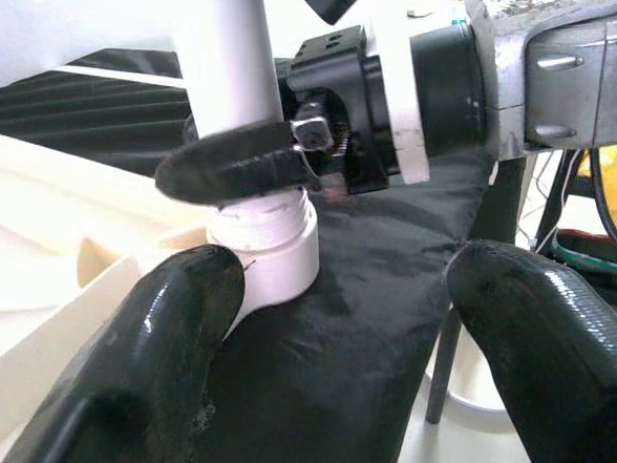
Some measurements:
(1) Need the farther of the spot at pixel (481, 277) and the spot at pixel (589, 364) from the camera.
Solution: The spot at pixel (481, 277).
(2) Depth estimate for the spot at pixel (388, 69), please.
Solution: 139mm.
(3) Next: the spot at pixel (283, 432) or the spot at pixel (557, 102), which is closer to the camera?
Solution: The spot at pixel (557, 102).
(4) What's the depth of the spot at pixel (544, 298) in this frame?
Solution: 68mm.
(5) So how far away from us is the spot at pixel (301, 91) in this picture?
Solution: 154mm.
